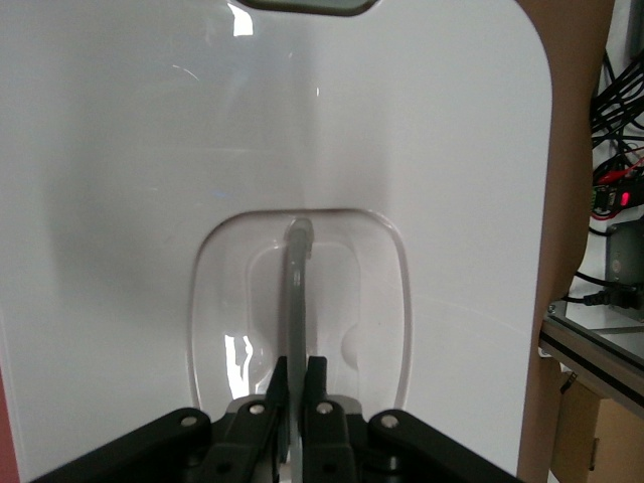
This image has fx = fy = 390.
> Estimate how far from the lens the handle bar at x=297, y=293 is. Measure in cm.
14.2
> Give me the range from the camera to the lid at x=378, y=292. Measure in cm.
16.9
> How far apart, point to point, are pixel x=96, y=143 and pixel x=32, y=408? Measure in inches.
4.4
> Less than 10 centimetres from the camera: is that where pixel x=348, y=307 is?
No
